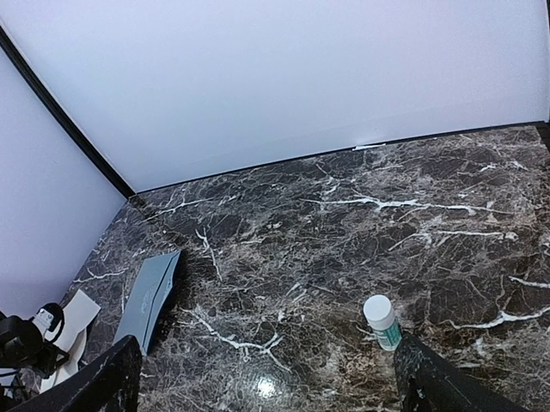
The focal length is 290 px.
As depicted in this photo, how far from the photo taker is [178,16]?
452 millimetres

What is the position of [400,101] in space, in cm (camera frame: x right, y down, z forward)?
(22.7, -17.9, 44.6)

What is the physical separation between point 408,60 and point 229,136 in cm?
40.4

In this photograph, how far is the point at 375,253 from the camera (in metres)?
0.353

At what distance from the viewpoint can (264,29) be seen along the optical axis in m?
0.434

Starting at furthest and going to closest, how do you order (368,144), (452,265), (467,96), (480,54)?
(368,144) > (467,96) > (480,54) > (452,265)

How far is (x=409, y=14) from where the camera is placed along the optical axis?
0.335m

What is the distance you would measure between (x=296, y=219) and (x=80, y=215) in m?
0.742

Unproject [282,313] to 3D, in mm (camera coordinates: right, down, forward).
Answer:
(19, 136, 358)

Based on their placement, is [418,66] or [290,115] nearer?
[418,66]

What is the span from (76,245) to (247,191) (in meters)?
0.625

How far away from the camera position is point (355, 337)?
11.43 inches

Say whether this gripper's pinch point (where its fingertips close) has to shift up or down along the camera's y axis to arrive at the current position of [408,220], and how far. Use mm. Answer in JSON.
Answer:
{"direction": "up", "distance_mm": 34}

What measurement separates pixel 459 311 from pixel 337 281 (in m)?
0.154

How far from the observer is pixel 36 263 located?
67.6 cm

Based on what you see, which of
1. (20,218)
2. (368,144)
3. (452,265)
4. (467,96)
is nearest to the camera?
(452,265)

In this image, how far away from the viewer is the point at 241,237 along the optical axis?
1.650 ft

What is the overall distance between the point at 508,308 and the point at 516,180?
0.188 metres

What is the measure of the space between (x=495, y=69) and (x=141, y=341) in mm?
732

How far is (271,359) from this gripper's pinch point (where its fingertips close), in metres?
0.259

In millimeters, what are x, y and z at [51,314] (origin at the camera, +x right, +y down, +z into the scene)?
(-419, 209, 439)

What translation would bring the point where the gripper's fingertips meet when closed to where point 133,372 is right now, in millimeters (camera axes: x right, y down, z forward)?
(-48, 7, -8)

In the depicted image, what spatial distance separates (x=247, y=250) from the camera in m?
0.474

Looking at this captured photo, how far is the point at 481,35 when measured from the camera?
0.307 metres

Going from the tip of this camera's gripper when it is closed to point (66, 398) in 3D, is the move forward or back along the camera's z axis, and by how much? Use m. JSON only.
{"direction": "back", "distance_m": 0.042}

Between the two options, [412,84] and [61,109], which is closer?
[412,84]
